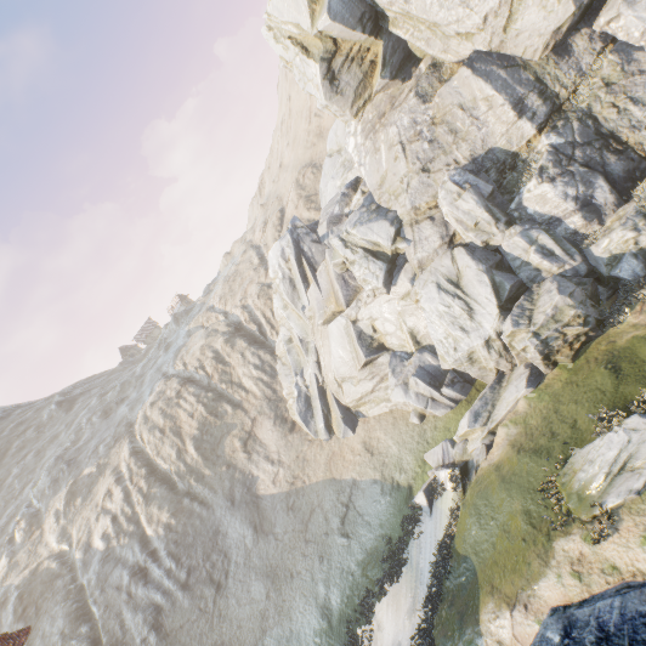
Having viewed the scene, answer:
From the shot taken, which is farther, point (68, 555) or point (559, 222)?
point (68, 555)

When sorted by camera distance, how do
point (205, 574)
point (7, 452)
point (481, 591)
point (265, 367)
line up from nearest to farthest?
point (481, 591)
point (205, 574)
point (265, 367)
point (7, 452)

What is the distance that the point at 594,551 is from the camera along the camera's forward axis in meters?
10.2

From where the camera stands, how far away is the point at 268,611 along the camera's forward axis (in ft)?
74.0

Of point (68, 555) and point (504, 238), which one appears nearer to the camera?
point (504, 238)

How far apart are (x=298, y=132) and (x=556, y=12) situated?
149ft

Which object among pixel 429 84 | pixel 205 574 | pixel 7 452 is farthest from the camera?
pixel 7 452

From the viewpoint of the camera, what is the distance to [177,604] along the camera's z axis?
26.6 m

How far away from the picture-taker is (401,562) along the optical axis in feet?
59.0

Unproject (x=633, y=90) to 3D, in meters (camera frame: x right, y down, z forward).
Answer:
(12.79, -9.57, 15.93)

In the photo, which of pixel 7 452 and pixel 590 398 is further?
pixel 7 452

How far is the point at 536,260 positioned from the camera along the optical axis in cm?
1743

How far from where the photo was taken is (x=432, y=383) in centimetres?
2150

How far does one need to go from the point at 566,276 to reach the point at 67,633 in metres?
41.9

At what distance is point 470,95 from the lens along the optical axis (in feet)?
63.7

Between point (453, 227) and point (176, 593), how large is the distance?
30.4 metres

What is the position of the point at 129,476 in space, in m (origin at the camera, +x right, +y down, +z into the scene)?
(-19.88, 15.82, 40.09)

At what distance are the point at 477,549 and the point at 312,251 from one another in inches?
857

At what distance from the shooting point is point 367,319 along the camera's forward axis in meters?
25.6

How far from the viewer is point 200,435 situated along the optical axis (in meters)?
37.2

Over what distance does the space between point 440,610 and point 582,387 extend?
33.1 feet

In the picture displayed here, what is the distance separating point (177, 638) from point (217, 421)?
16.5 meters

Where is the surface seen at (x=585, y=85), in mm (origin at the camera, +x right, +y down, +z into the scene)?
(11403, -10273, 16805)
